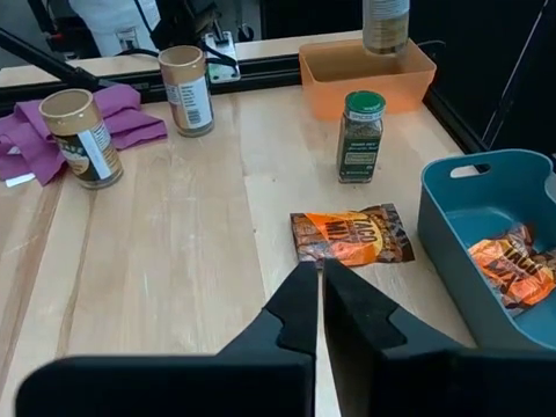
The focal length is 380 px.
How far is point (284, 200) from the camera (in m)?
0.456
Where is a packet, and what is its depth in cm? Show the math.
Location: (517, 265)
Edge pixels: (505, 231), (548, 295)
Apparent size = √((548 − 505)² + (295 − 231)²) = 77 px
Actual size ≈ 7.2 cm
Depth = focal length × actual size / apparent size = 380 × 7.2 / 77 = 35.5 cm
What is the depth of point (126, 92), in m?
0.566
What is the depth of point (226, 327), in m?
0.347
